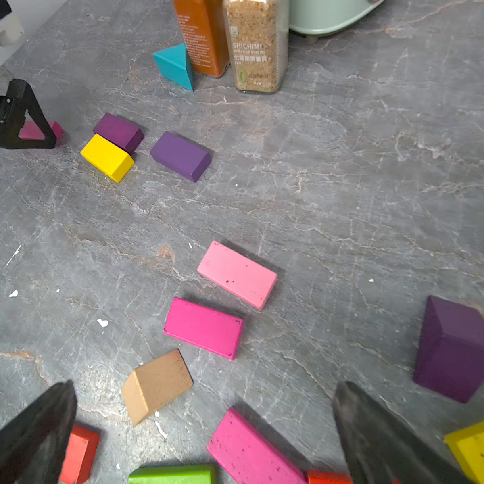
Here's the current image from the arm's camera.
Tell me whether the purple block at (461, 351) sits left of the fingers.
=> nope
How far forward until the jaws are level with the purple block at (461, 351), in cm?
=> roughly 5.3cm
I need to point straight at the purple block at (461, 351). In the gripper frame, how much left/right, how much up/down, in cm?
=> 15.0cm right, 3.7cm down
